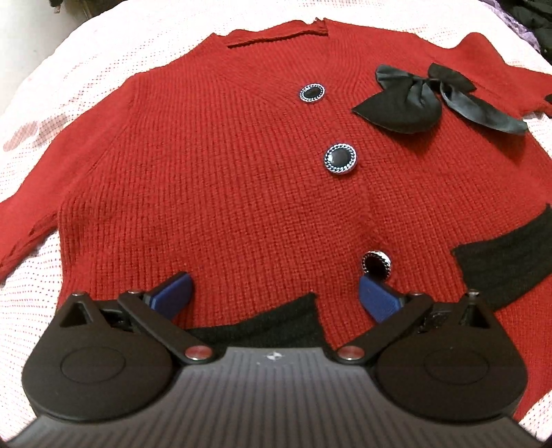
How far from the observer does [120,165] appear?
0.186 meters

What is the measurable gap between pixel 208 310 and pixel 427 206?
145 millimetres

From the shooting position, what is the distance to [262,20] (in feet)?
0.980

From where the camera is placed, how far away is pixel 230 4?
0.378m

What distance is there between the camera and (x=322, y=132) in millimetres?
183

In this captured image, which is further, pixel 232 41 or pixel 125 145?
pixel 232 41

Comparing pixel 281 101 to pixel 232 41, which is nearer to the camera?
pixel 281 101

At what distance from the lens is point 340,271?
0.134 m

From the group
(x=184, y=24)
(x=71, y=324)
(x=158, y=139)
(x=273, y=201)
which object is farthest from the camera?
(x=184, y=24)

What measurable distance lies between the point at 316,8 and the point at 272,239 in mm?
398

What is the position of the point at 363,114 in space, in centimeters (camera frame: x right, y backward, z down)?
(6.7, -18.4, -8.4)

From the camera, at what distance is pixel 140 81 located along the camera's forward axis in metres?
0.244

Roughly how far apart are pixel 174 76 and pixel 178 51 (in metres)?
0.087

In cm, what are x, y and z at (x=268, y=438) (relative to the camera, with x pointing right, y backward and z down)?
(-0.2, -3.5, 4.1)

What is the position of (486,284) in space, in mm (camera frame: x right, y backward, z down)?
(120, -108, 37)

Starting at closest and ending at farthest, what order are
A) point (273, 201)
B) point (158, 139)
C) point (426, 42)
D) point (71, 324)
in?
point (71, 324) → point (273, 201) → point (158, 139) → point (426, 42)

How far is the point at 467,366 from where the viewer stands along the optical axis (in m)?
0.044

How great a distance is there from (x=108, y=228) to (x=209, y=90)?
0.516 feet

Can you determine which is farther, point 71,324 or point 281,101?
point 281,101

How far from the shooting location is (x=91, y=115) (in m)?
0.230

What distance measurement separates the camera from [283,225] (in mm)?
148

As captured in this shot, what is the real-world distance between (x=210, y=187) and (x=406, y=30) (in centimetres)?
37.4
